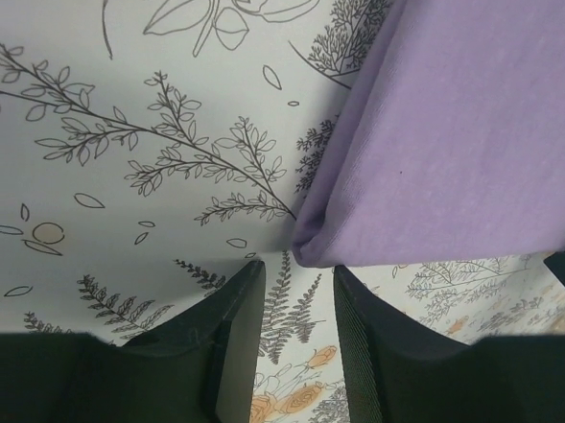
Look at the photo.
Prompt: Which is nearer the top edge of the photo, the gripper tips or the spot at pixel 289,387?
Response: the gripper tips

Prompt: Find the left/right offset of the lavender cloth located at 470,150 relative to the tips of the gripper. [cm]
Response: right by 7 centimeters

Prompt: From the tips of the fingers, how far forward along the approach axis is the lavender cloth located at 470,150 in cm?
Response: 4 centimeters

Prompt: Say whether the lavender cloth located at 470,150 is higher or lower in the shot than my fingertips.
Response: higher

